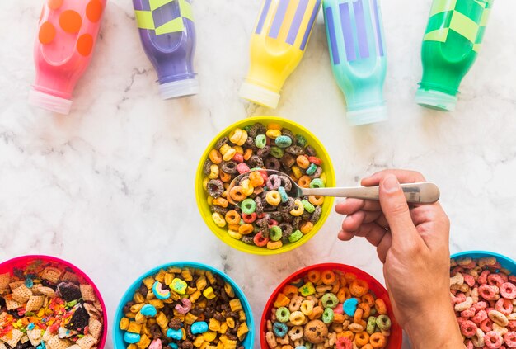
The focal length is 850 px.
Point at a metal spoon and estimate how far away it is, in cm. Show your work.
Pixel: (354, 192)
Endpoints: (231, 184), (438, 194)
Span in the image = sqrt((438 - 231)^2 + (194 - 184)^2) = 207 px
Physical span ≈ 18.3 cm
Distance from the camera = focal length * physical span / span in the image = 850 * 18.3 / 207 = 75.1 cm
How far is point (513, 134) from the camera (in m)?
0.86
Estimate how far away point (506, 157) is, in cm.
86.0
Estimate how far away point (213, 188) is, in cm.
81.3
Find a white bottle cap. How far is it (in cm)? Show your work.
Pixel: (49, 101)
Endpoints: (29, 95), (69, 108)
Span in the image = sqrt((69 - 29)^2 + (108 - 95)^2) = 42 px
Physical span ≈ 4.1 cm
Distance from the camera = focal length * physical span / span in the image = 850 * 4.1 / 42 = 83.0 cm
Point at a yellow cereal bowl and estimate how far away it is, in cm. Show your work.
Pixel: (223, 230)
Endpoints: (208, 227), (321, 143)
Span in the image = sqrt((321 - 208)^2 + (227 - 143)^2) = 141 px
Physical span ≈ 13.4 cm
Distance from the camera = focal length * physical span / span in the image = 850 * 13.4 / 141 = 80.8 cm
